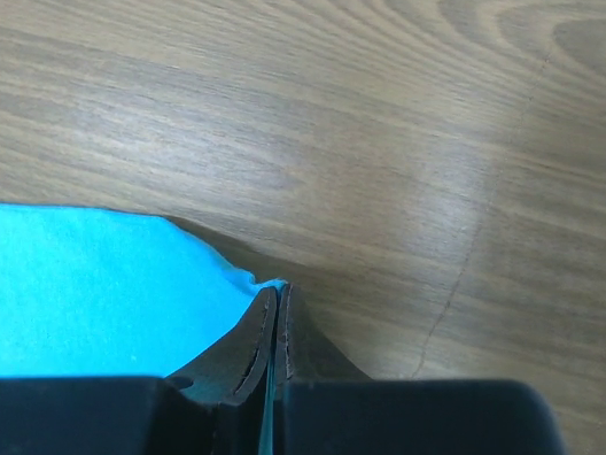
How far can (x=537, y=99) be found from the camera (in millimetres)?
167

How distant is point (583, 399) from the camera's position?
17.7 centimetres

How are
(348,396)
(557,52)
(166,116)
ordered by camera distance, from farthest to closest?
(166,116)
(557,52)
(348,396)

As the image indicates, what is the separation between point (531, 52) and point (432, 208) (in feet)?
0.217

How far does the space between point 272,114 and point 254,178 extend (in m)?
0.027

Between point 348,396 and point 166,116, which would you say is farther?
point 166,116

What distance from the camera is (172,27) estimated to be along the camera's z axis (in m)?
0.184

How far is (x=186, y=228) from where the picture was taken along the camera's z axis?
7.60 inches

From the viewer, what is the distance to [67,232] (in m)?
0.199

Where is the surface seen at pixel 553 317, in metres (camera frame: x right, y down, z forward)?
(0.098, 0.035, 0.175)

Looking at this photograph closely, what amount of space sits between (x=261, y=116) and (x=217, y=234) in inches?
2.05

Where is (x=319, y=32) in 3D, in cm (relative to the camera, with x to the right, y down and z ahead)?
(0.6, -7.5, 17.6)

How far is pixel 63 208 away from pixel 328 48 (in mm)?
133

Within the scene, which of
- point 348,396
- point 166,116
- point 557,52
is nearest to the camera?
point 348,396

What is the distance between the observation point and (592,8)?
0.161 meters

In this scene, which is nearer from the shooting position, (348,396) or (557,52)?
(348,396)

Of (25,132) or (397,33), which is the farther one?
(25,132)

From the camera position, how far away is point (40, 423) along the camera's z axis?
0.031 m

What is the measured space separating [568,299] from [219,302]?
0.456ft

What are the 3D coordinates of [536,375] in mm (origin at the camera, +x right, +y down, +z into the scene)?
(93, 59, 179)

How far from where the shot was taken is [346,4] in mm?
173

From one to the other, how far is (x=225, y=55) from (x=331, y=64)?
0.043 meters

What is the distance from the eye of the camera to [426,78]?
17.2 cm
